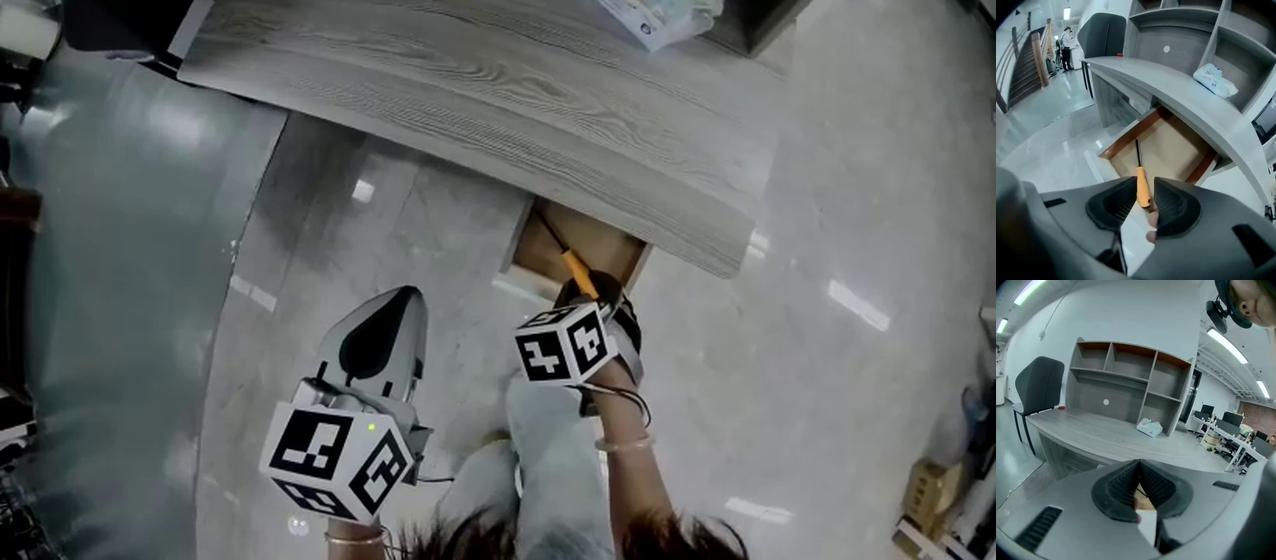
Pixel <1124, 157> sits 22.6 cm from the camera.
The open drawer near <1172, 147> sits 20.7 cm from the camera.
Pixel <1177, 67> sits 36.6 cm from the camera.
Pixel <1082, 104> sits 78.1 cm from the camera.
